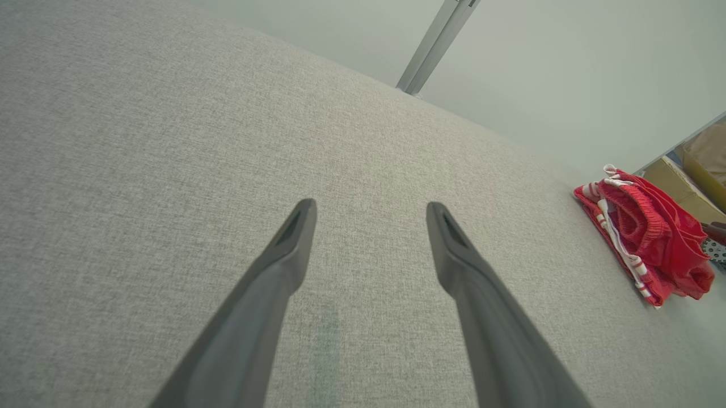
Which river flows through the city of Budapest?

The Danube

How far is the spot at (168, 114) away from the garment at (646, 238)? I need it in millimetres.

about 481 mm

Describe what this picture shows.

Two gray gripper fingers reach over a plain grayish surface, with a bundle of red cloth with white trim and some boxes or other items at the right edge.

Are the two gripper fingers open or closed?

The gripper fingers are open, with a gap between them.

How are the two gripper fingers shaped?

They are long and angular, narrowing toward their rounded tips.

